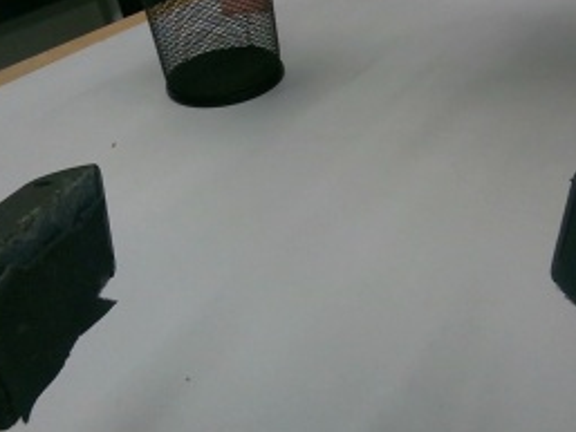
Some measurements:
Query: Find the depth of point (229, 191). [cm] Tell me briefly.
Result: The z-distance from the camera to point (229, 191) is 24.3 cm.
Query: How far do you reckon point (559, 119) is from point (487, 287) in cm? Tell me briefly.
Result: distance from point (559, 119) to point (487, 287) is roughly 13.3 cm
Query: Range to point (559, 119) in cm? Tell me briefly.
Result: Along the camera's viewing axis, point (559, 119) is 25.6 cm out.
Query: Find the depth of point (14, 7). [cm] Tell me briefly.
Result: Point (14, 7) is at a depth of 156.7 cm.
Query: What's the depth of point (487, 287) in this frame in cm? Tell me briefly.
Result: The depth of point (487, 287) is 17.6 cm.
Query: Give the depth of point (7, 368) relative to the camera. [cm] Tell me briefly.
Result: Point (7, 368) has a depth from the camera of 7.0 cm.
